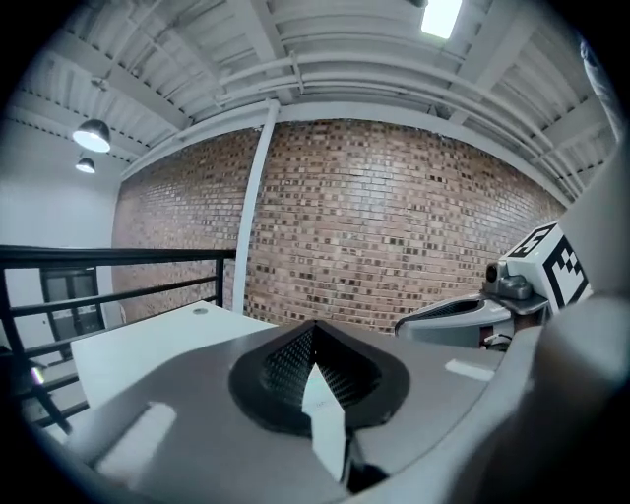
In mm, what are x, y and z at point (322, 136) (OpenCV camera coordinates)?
(60, -1069, 1199)

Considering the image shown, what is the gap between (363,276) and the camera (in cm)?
113.2

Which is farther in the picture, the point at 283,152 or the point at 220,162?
the point at 220,162

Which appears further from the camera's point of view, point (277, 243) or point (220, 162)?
point (220, 162)

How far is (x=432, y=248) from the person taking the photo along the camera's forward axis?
1.041 meters

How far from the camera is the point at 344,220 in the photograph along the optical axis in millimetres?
1163

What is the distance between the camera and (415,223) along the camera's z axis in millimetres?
1067

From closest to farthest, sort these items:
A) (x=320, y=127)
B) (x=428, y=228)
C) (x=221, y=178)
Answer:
(x=428, y=228), (x=320, y=127), (x=221, y=178)

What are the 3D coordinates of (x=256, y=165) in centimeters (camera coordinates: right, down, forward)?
(-50.5, -71.6, 111.8)

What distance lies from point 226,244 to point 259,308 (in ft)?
2.286

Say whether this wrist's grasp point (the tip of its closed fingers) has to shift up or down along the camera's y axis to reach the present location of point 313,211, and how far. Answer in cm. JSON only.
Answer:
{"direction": "up", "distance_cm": 37.5}

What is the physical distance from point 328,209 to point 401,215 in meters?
0.595

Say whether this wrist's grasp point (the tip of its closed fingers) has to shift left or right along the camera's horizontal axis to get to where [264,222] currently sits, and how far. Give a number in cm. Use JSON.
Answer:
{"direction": "left", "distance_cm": 46.8}

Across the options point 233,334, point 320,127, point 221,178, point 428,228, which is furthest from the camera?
point 221,178

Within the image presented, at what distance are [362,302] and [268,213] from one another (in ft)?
3.634

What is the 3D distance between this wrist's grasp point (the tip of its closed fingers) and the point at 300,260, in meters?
1.114

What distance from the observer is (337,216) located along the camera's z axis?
117.2cm

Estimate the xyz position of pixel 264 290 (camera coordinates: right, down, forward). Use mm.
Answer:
(-462, 367, 1267)

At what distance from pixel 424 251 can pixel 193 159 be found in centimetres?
283.4

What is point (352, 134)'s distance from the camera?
3.781 ft

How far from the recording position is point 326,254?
1182 mm

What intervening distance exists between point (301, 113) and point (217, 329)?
1.897 meters

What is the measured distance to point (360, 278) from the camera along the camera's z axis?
1135mm

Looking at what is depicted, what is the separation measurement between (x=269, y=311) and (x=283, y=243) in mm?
629

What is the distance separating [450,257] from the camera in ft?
3.317

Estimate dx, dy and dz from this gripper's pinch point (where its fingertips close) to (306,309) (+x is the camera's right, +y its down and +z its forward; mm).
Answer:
(-87, 450, 1092)

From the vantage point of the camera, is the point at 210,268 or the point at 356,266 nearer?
the point at 356,266
